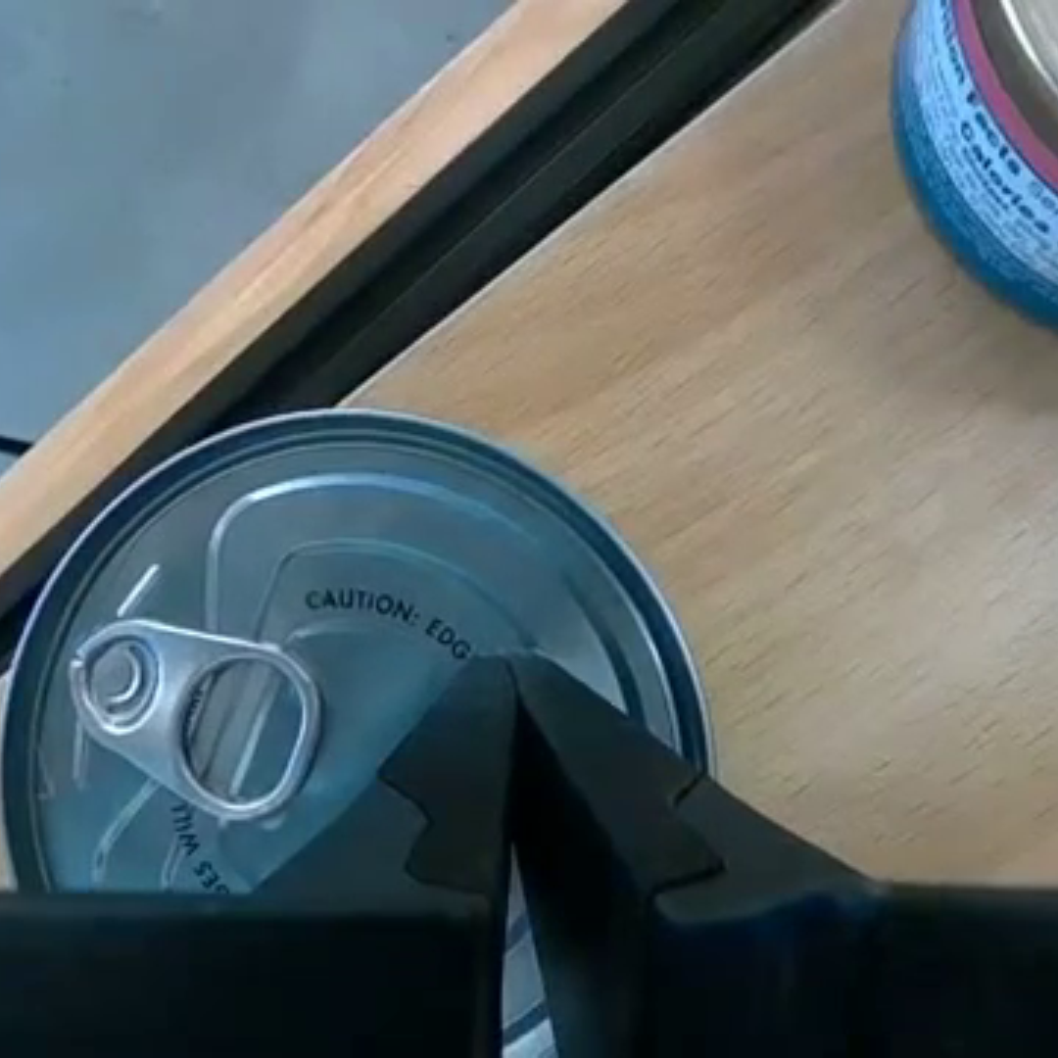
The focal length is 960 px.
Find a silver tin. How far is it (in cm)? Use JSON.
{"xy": [348, 542], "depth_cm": 11.8}
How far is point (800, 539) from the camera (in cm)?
13.1
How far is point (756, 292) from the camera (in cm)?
13.4
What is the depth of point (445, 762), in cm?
7.7
